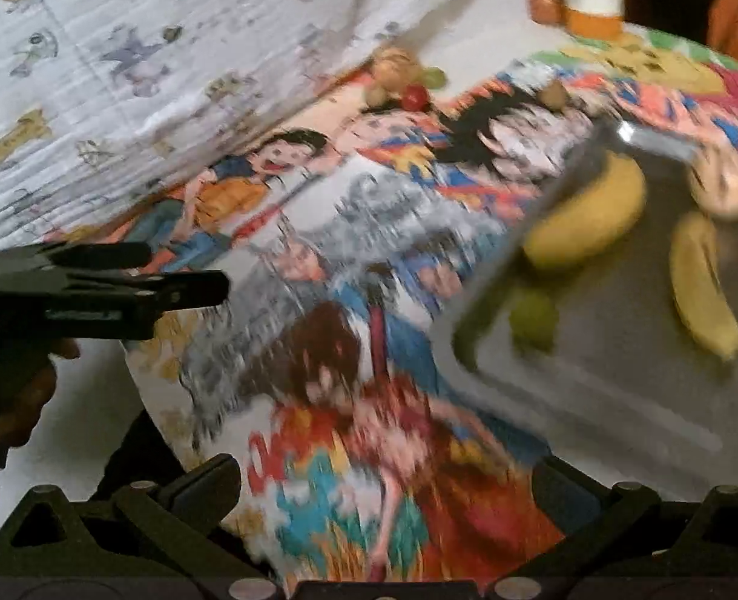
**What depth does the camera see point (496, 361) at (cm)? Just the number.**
22.6

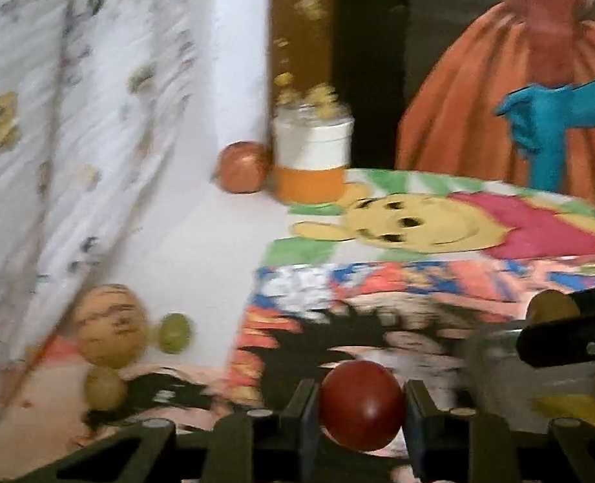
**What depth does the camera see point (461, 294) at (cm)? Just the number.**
35.3

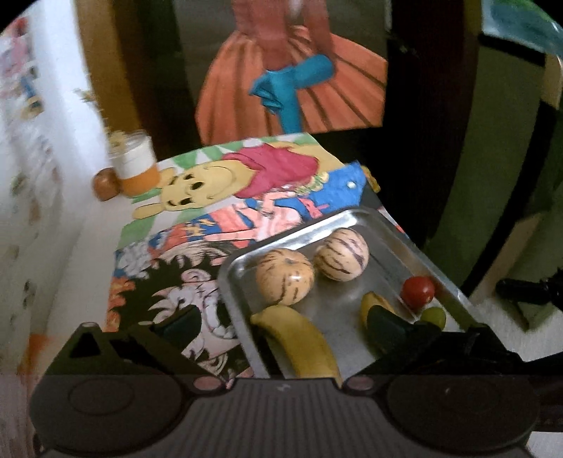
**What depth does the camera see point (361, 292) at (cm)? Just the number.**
24.8

